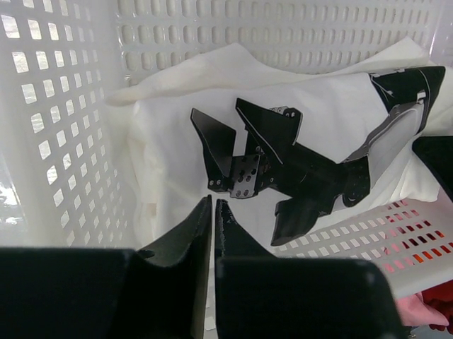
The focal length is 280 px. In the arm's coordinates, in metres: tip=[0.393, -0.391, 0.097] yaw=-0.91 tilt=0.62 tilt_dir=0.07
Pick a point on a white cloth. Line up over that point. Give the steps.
White cloth: pixel (170, 179)
Going straight down, the gripper lands at: (197, 180)
Gap right in the picture ≈ -0.017 m
Gap up in the picture ≈ 0.003 m
Picture right, in the arm's axes = (cos(yaw), sin(yaw)) = (cos(-0.91), sin(-0.91)) = (0.614, -0.790)
Picture up, in the arm's axes = (-sin(yaw), cos(yaw)) = (0.790, 0.614)
Move = gap right * picture right + gap up * picture up = -0.017 * (0.614, -0.790) + 0.003 * (0.790, 0.614) = (-0.008, 0.015) m
Target = tip + move = (0.393, -0.391) + (-0.008, 0.015) = (0.385, -0.376) m
Length of the move = sqrt((-0.008)^2 + 0.015^2) = 0.017 m
Lined up to begin with (within 0.02 m)? 0.017 < 0.02, so yes
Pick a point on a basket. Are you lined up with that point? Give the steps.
Basket: pixel (69, 52)
Going straight down, the gripper lands at: (197, 180)
Gap right in the picture ≈ -0.062 m
Gap up in the picture ≈ 0.076 m
Picture right, in the arm's axes = (cos(yaw), sin(yaw)) = (cos(-0.91), sin(-0.91)) = (0.614, -0.790)
Picture up, in the arm's axes = (-sin(yaw), cos(yaw)) = (0.790, 0.614)
Move = gap right * picture right + gap up * picture up = -0.062 * (0.614, -0.790) + 0.076 * (0.790, 0.614) = (0.022, 0.096) m
Target = tip + move = (0.393, -0.391) + (0.022, 0.096) = (0.415, -0.295) m
Length of the move = sqrt(0.022^2 + 0.096^2) = 0.098 m
Lined up (within 0.02 m)? 0.098 >= 0.02, so no
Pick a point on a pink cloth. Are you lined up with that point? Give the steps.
Pink cloth: pixel (415, 313)
Going straight down, the gripper lands at: (197, 180)
Gap right in the picture ≈ 0.291 m
Gap up in the picture ≈ -0.238 m
Picture right, in the arm's axes = (cos(yaw), sin(yaw)) = (cos(-0.91), sin(-0.91)) = (0.614, -0.790)
Picture up, in the arm's axes = (-sin(yaw), cos(yaw)) = (0.790, 0.614)
Move = gap right * picture right + gap up * picture up = 0.291 * (0.614, -0.790) + (-0.238) * (0.790, 0.614) = (-0.009, -0.376) m
Target = tip + move = (0.393, -0.391) + (-0.009, -0.376) = (0.384, -0.767) m
Length of the move = sqrt((-0.009)^2 + (-0.376)^2) = 0.376 m
Lined up (within 0.02 m)? 0.376 >= 0.02, so no
